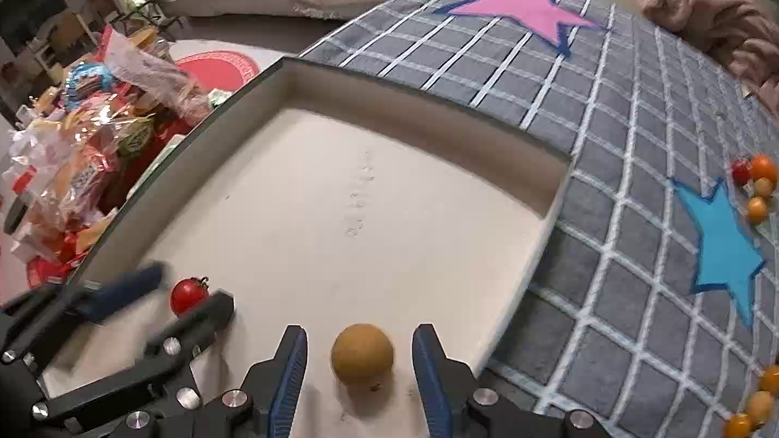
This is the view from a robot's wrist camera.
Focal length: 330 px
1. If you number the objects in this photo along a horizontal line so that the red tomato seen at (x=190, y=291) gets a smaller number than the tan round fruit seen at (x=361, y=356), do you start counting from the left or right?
Left
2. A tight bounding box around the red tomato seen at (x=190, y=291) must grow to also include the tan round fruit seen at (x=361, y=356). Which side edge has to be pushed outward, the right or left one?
Right
